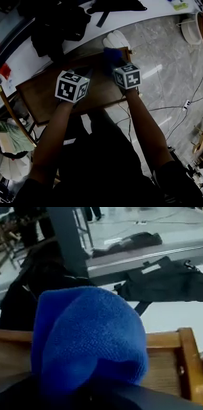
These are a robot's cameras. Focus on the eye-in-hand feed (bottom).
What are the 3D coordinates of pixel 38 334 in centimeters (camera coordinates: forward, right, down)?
(9.8, -4.5, 2.0)

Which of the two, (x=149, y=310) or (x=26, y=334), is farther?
(x=149, y=310)

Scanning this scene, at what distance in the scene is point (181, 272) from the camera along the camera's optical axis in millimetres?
527

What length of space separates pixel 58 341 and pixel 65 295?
3.6 centimetres

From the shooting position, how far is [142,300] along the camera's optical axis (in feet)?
1.783

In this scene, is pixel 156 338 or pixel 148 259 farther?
pixel 148 259

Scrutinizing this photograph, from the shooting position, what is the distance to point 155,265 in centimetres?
56.2

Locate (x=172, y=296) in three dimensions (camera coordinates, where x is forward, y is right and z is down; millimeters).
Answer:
(530, 259, -41)

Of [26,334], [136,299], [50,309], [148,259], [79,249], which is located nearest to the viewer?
[50,309]

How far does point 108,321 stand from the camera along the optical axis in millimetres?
85

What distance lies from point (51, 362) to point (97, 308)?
0.042 metres

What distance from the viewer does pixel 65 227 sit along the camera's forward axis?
0.406 m

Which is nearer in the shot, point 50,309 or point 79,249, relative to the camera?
point 50,309

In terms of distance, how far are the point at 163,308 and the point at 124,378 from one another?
48.6 cm

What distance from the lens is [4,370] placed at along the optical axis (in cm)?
11.7

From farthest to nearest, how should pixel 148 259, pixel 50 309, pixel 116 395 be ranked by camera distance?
pixel 148 259, pixel 50 309, pixel 116 395

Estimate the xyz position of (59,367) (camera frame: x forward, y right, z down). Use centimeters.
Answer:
(7.4, -2.1, 3.3)

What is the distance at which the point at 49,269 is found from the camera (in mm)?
466

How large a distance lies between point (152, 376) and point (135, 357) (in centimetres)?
4.0

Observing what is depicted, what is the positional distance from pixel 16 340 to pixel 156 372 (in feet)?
0.425

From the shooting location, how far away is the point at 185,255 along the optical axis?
0.660m

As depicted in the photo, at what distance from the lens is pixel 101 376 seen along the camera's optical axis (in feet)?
0.271

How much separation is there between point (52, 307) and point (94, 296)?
0.104 feet
